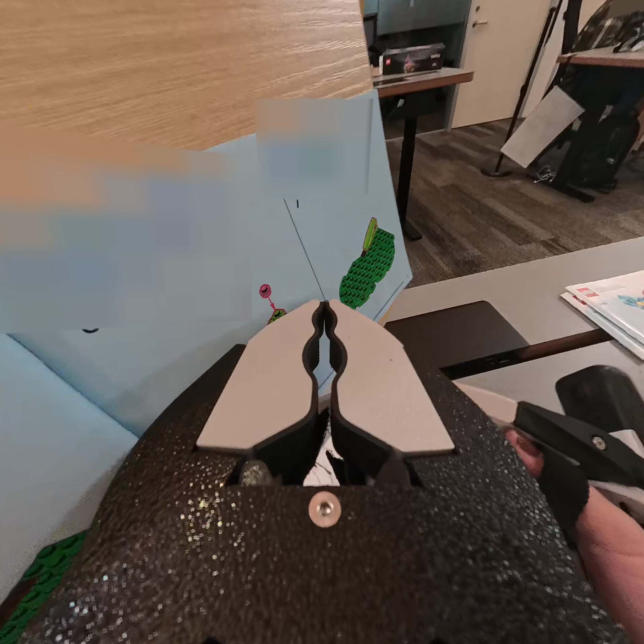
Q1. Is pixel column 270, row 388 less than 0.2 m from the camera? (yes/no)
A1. yes

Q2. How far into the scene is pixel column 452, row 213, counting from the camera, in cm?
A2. 201.8 cm

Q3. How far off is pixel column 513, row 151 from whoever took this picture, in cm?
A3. 213.8 cm

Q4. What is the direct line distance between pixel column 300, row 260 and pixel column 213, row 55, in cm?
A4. 7.8 cm

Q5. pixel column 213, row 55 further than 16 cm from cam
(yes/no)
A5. no

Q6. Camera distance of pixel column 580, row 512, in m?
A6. 0.128 m

